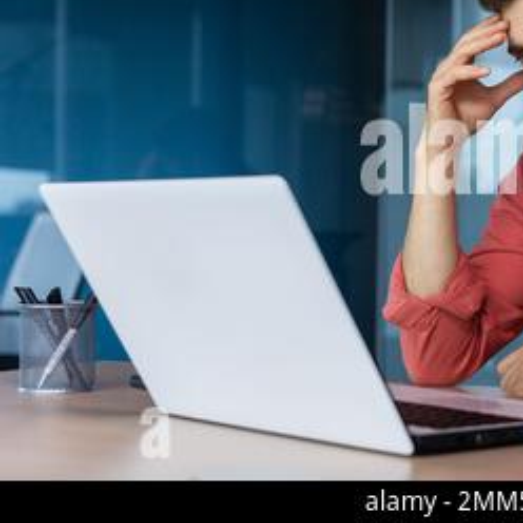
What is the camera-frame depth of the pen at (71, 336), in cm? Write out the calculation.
Edges: (93, 293), (83, 388)
Real span across the view: about 10.5 cm
Span in pixels = sqrt((93 - 83)^2 + (388 - 293)^2) = 96 px
Focal length: about 2550 px
Depth = focal length * real span / span in pixels = 2550 * 10.5 / 96 = 278.9 cm
